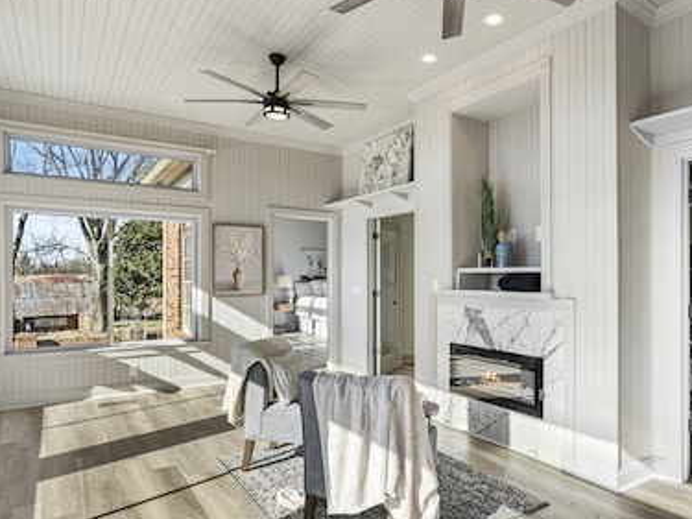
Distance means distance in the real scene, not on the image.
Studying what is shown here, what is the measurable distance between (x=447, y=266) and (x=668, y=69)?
2.24 m

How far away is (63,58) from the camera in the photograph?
4898 millimetres

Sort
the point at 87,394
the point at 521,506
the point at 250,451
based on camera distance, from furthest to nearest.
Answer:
the point at 87,394
the point at 250,451
the point at 521,506

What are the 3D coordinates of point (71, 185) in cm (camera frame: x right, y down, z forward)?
(-290, -78, 609)

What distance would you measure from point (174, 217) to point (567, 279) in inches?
186

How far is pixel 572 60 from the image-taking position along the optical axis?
11.5 feet

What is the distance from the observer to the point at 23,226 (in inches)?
238

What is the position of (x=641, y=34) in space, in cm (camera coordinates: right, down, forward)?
(204, -154, 344)

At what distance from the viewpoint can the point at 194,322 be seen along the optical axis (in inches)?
262

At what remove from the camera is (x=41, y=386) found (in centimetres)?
584

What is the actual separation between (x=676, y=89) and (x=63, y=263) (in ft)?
20.2

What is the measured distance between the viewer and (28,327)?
19.7 feet

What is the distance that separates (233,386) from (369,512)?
1.40m

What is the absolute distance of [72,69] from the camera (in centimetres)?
514

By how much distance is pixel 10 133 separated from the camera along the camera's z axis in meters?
5.89

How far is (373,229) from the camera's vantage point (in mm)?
7025

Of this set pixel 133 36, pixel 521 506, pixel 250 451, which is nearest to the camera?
pixel 521 506

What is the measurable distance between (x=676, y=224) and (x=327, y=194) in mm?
4961

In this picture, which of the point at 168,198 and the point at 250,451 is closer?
the point at 250,451

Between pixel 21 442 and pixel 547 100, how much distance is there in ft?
16.1

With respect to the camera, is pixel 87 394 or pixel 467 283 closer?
pixel 467 283

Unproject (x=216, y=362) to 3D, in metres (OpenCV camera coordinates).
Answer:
(-1.53, 1.27, 6.61)

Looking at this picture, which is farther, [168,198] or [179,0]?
[168,198]
